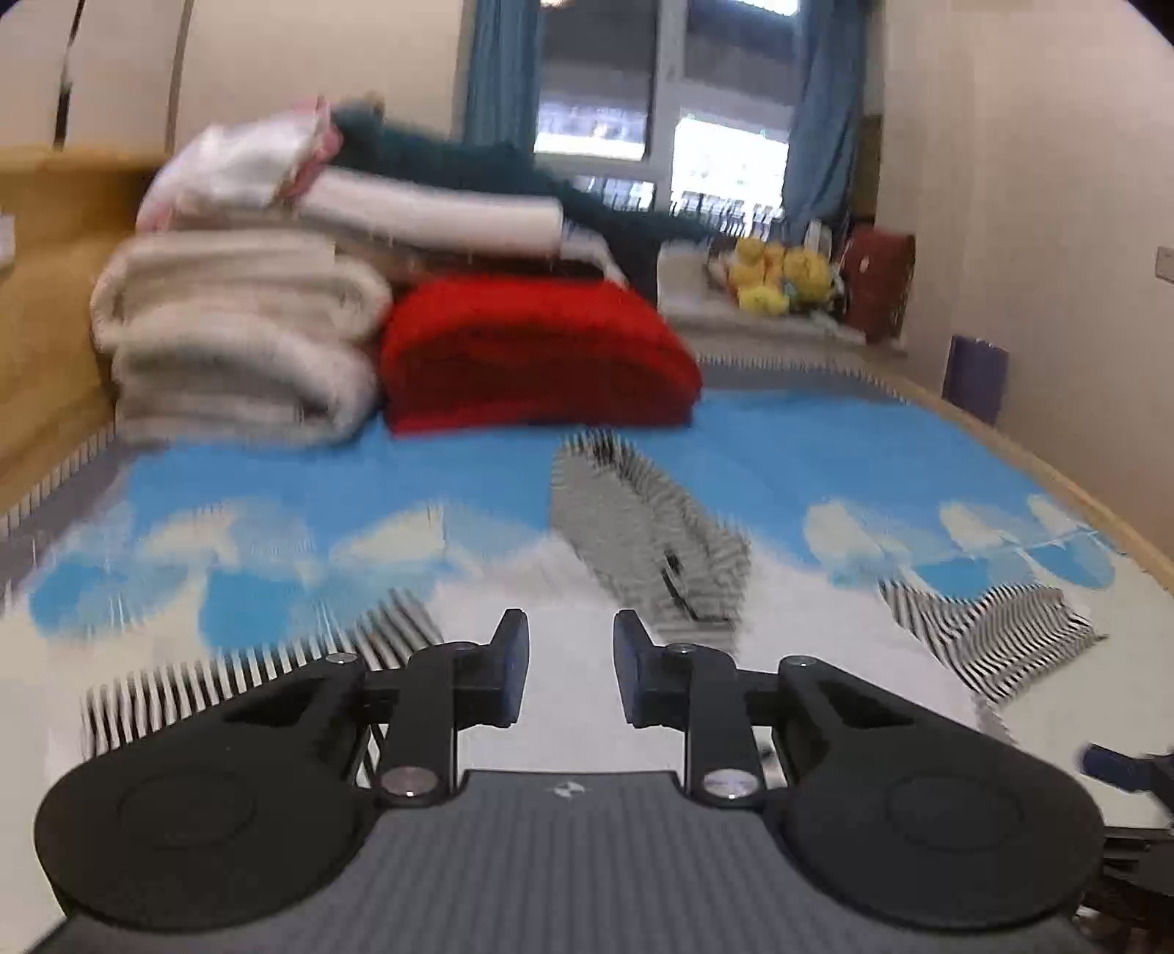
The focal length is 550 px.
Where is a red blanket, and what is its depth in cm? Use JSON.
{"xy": [475, 352], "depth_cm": 88.3}
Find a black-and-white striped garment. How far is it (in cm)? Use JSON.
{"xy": [637, 528], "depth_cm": 69.2}
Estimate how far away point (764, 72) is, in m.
1.832
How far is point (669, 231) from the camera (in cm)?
103.0
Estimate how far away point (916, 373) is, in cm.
158.1
